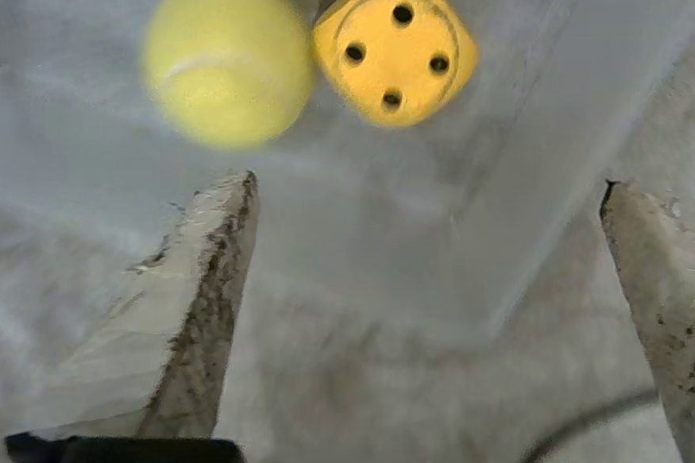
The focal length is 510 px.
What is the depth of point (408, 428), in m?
0.379
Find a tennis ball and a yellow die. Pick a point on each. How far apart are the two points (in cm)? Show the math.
Tennis ball: pixel (227, 62), depth: about 19.0 cm
Yellow die: pixel (395, 42), depth: about 18.9 cm
Offset across the image: about 6.3 cm
Depth offset = 19.0 - 18.9 = 0.1 cm
Total distance = sqrt(offset across the image^2 + depth offset^2) = sqrt(6.3^2 + 0.1^2) = 6.3 cm
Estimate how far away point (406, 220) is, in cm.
28.9
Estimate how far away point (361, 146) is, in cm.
26.7
